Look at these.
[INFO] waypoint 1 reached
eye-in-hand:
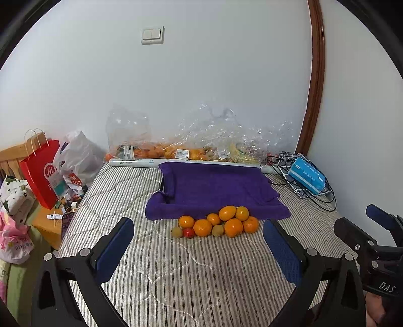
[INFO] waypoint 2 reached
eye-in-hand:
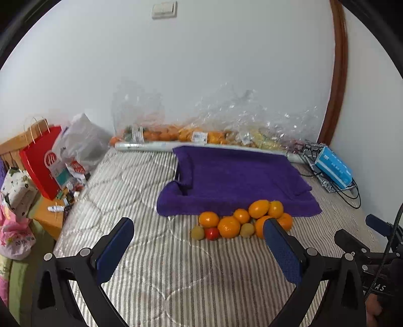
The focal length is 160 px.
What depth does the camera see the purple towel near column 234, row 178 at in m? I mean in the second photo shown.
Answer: 0.394 metres.
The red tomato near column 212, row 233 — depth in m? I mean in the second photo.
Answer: 0.252 metres.
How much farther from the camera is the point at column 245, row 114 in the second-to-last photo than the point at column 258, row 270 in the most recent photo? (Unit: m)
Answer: 0.427 metres.
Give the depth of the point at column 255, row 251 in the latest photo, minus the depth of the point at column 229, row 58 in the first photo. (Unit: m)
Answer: -0.252 metres.
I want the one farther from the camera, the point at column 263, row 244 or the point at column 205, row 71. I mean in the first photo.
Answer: The point at column 205, row 71.
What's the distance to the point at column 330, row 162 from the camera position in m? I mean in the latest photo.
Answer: 0.382 metres.
